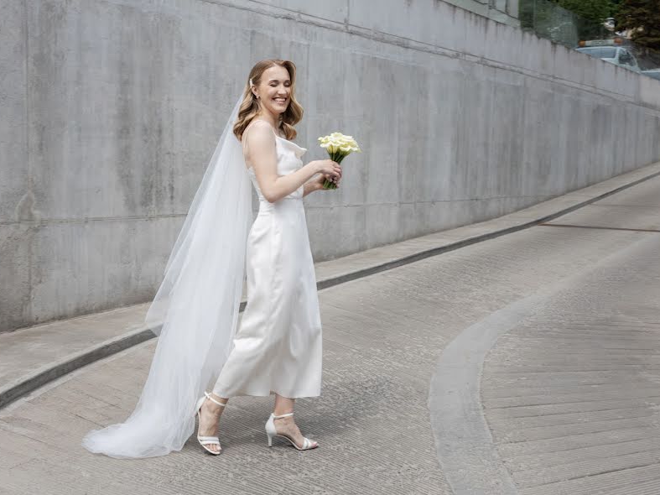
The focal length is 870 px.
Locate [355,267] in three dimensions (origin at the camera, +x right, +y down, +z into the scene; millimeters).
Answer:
(332, 260, 11518)

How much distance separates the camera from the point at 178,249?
203 inches

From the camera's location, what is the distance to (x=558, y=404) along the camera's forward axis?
593 centimetres

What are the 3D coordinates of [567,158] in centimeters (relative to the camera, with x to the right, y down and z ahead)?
(573, -214, 2110)

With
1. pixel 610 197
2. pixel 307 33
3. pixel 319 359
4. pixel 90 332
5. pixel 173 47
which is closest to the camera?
pixel 319 359

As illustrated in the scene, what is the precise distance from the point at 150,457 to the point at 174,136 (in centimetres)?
534

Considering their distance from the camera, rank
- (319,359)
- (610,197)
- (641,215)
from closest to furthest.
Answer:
(319,359)
(641,215)
(610,197)

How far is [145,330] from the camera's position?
7658 mm

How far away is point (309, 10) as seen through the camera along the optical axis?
11.8m

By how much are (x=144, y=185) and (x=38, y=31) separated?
78.3 inches

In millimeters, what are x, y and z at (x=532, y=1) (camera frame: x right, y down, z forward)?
(4629, -5615, 19936)

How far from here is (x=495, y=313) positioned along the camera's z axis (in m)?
9.34

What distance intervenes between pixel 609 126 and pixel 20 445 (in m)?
21.4

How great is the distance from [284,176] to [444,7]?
11477mm

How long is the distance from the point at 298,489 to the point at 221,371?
855 millimetres

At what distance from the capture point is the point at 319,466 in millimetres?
4761

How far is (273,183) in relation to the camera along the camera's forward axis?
476 cm

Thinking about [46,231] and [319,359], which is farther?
[46,231]

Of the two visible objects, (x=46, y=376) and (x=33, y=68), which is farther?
(x=33, y=68)

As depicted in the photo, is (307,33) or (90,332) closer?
(90,332)

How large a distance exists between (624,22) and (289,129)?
159 ft

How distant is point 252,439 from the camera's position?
5220 mm

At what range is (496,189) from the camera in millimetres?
17552
